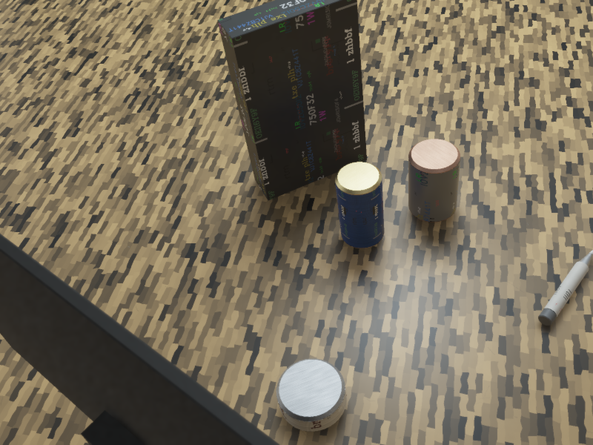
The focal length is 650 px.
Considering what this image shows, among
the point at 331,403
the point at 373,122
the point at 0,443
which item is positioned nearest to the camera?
the point at 331,403

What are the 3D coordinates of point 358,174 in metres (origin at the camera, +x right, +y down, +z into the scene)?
(0.087, -0.067, 0.907)

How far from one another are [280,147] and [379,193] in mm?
190

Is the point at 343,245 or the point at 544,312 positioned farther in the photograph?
the point at 343,245

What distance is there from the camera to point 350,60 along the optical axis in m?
0.955

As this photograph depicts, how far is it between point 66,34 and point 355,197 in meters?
1.004

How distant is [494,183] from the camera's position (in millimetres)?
1031

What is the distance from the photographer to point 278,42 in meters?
0.884

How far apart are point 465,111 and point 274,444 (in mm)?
994

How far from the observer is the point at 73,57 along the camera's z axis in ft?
4.824

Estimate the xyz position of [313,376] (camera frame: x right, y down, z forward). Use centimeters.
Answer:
(2.1, 19.0, 79.7)

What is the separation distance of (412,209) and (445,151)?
0.357 ft

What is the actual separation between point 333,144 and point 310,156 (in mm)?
42

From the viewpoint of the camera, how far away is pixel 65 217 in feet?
3.624

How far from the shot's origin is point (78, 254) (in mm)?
1040

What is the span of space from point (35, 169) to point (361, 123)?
24.33 inches

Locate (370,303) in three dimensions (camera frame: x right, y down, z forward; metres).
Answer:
(0.103, 0.114, 0.903)

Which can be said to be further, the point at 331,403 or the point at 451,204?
the point at 451,204

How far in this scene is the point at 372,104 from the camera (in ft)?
3.978

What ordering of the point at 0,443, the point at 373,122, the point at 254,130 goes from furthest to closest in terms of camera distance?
the point at 373,122
the point at 254,130
the point at 0,443

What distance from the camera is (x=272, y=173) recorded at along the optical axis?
1.035m

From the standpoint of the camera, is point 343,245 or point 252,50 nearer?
point 252,50

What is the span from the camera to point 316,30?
89.7 cm
